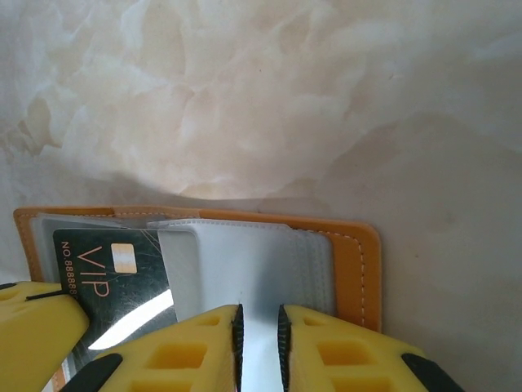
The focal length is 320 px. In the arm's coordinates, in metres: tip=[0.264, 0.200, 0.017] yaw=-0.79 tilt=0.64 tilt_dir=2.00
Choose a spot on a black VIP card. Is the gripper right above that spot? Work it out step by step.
Black VIP card: at (111, 269)
Where the gripper would land: (268, 316)
Offset right in the image ~ -0.055 m
Offset up in the image ~ 0.005 m
Image right, in the arm's axes = (cos(yaw), sin(yaw)) = (cos(-0.79), sin(-0.79)) = (0.704, -0.710)
Image up, in the arm's axes = (-sin(yaw), cos(yaw)) = (0.710, 0.704)
Move = offset right * image right + offset up * image up = -0.055 * (0.704, -0.710) + 0.005 * (0.710, 0.704) = (-0.035, 0.043) m
Target = tip + move = (0.264, 0.200) + (-0.035, 0.043) = (0.229, 0.243) m
Length of the move = sqrt((-0.035)**2 + 0.043**2) = 0.055 m
Lined up (within 0.02 m)? 0.055 >= 0.02, so no
